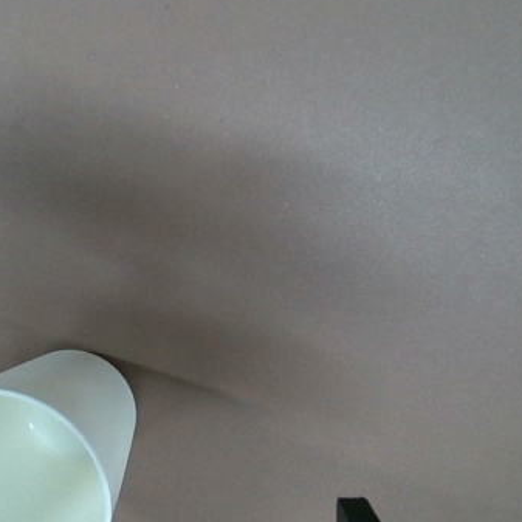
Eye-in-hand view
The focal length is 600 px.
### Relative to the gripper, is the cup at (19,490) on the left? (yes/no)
Yes.

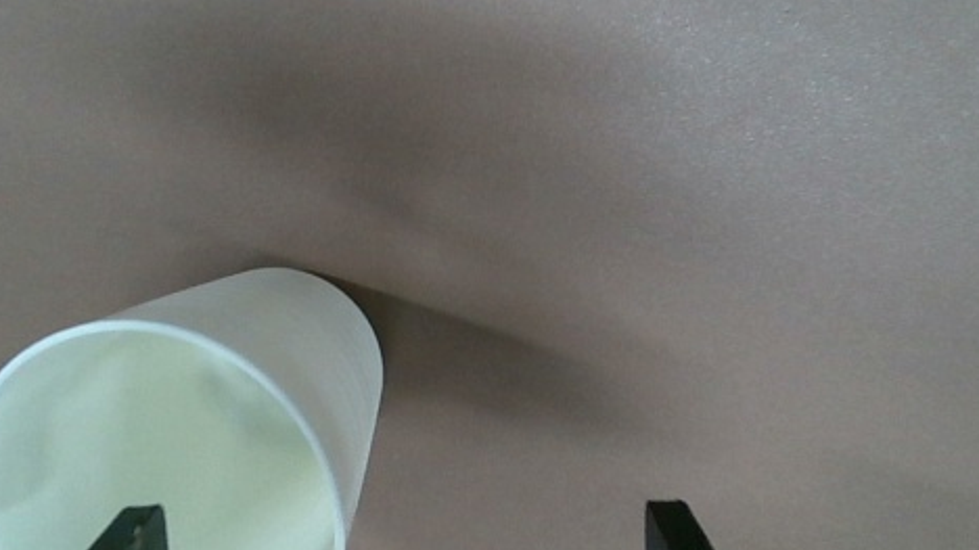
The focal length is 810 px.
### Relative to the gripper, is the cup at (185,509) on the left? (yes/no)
Yes.

